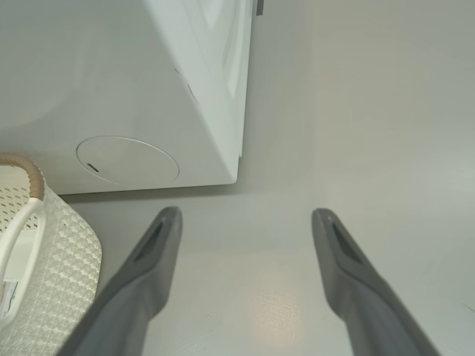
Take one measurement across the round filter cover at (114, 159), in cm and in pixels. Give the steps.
True size ~ 10.7 cm
Endpoints: (76, 149), (177, 177)
Apparent size = sqrt((177 - 76)**2 + (177 - 149)**2) = 105 px
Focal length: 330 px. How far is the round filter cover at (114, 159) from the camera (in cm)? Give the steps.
Distance from the camera = focal length * true size / apparent size = 330 * 10.7 / 105 = 33.6 cm
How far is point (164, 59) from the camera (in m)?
0.23
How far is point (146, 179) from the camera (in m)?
0.38
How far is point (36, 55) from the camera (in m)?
0.23
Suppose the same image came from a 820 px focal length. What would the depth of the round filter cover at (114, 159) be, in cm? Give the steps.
Distance from the camera = focal length * true size / apparent size = 820 * 10.7 / 105 = 83.6 cm
